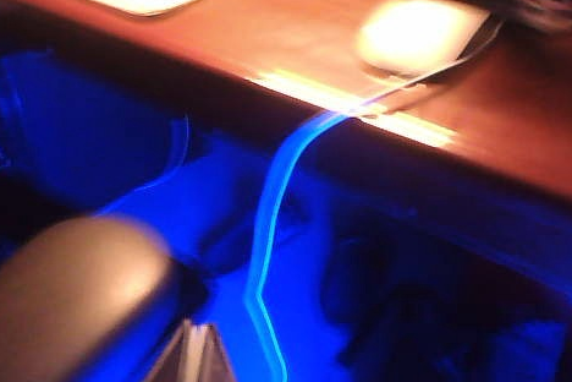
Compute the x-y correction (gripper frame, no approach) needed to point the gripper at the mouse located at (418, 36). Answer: right: 0.125 meters, down: 0.067 meters
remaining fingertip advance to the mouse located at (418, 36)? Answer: 0.308 meters
